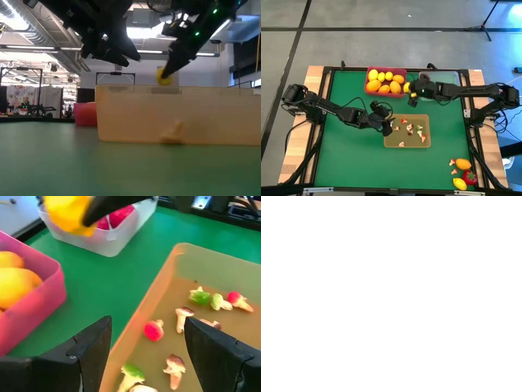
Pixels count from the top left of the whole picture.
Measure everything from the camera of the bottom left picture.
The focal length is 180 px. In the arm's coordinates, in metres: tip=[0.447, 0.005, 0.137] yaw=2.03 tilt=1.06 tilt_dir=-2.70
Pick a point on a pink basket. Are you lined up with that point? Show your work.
Pink basket: pixel (42, 299)
Spot straight below the gripper: (136, 380)
Offset right in the picture ≈ -0.131 m
Offset up in the picture ≈ 0.100 m
Picture right, in the arm's axes = (cos(yaw), sin(yaw)) = (cos(2.03), sin(2.03)) = (-0.443, 0.896)
Picture up, in the arm's axes = (-sin(yaw), cos(yaw)) = (-0.896, -0.443)
Move = offset right × picture right + offset up × picture up = -0.131 × (-0.443, 0.896) + 0.100 × (-0.896, -0.443) = (-0.032, -0.162) m
New position = tip + move = (0.447, 0.005) + (-0.032, -0.162) = (0.415, -0.157) m
Distance to move = √((-0.032)² + (-0.162)²) = 0.165 m
Lined up (within 0.02 m)? 0.165 ≥ 0.02, so no
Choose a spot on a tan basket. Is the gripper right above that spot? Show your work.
Tan basket: pixel (167, 267)
Spot straight below the gripper: (136, 380)
Offset right in the picture ≈ 0.051 m
Offset up in the picture ≈ 0.157 m
Picture right, in the arm's axes = (cos(yaw), sin(yaw)) = (cos(2.03), sin(2.03)) = (-0.443, 0.896)
Picture up, in the arm's axes = (-sin(yaw), cos(yaw)) = (-0.896, -0.443)
Move = offset right × picture right + offset up × picture up = 0.051 × (-0.443, 0.896) + 0.157 × (-0.896, -0.443) = (-0.163, -0.024) m
New position = tip + move = (0.447, 0.005) + (-0.163, -0.024) = (0.284, -0.019) m
Distance to move = √((-0.163)² + (-0.024)²) = 0.165 m
Lined up (within 0.02 m)? 0.165 ≥ 0.02, so no
